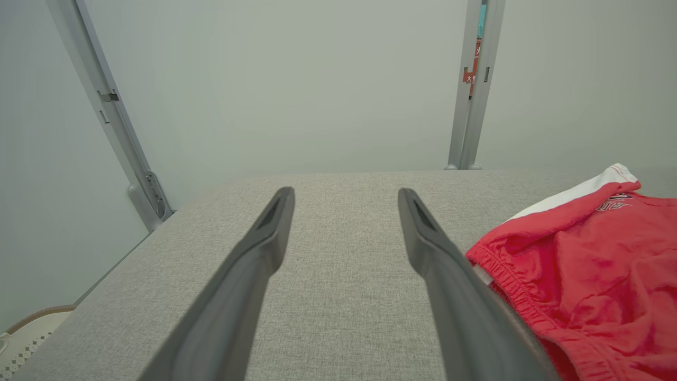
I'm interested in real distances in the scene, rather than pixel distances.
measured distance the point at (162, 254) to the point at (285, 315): 19.9 cm
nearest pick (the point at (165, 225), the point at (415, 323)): the point at (415, 323)
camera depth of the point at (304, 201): 37.9 cm
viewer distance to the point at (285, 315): 22.4 cm
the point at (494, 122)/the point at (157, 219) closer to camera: the point at (494, 122)
